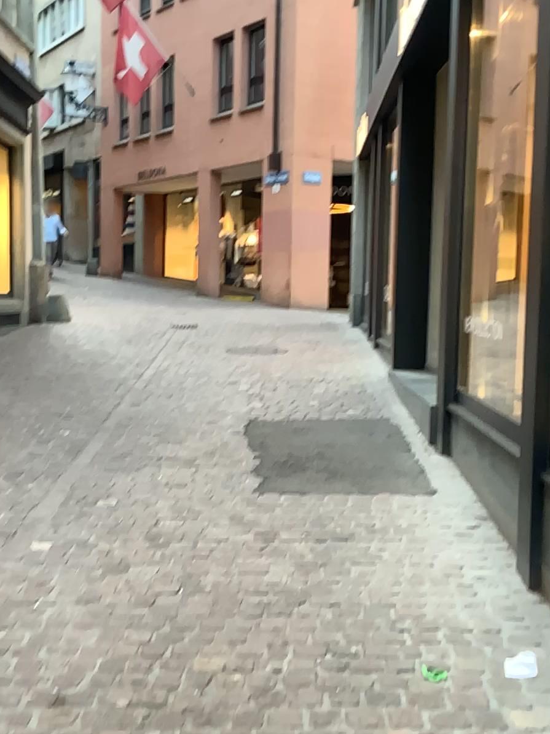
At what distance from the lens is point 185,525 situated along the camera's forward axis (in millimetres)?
4528

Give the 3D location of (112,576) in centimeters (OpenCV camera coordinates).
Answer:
(-64, 82, 385)

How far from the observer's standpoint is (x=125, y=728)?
2.66m

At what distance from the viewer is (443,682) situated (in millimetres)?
2943

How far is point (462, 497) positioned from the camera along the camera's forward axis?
4.97 m

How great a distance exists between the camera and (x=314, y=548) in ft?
13.8

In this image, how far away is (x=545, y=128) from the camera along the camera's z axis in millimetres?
3441

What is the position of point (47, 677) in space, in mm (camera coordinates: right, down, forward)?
(-690, 942, 2956)

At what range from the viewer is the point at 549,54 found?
3.47m

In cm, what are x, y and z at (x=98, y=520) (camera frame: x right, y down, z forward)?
(-83, 72, 459)

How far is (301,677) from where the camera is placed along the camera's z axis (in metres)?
2.97

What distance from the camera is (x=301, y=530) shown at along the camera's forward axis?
14.6 feet
